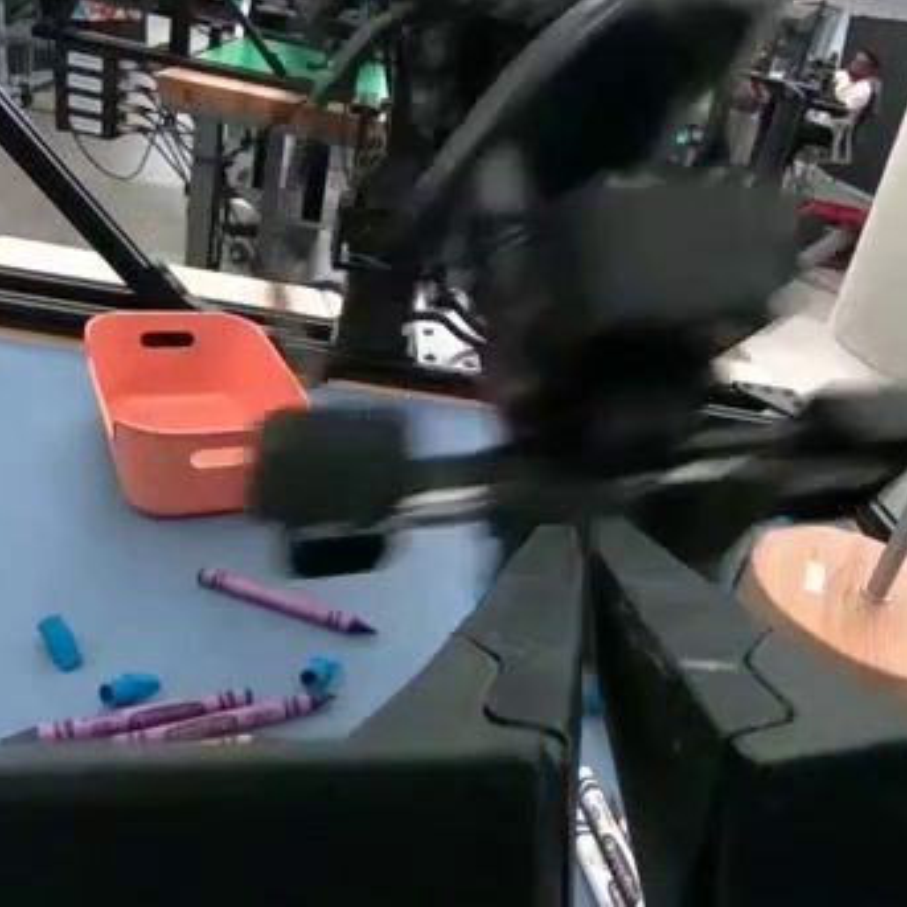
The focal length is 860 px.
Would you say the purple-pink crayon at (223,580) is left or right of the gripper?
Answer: left
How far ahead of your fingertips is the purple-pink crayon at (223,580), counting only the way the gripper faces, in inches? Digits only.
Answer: 10.7
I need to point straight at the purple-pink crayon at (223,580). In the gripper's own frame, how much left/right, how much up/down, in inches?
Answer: 5.8 to the left and 6.4 down
